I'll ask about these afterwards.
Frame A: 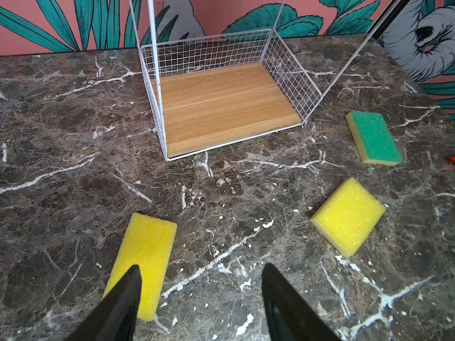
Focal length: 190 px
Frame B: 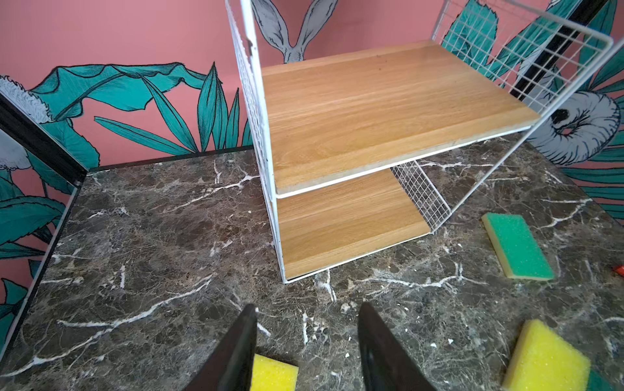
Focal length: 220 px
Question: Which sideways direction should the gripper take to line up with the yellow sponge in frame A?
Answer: right

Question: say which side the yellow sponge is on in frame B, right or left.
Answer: right

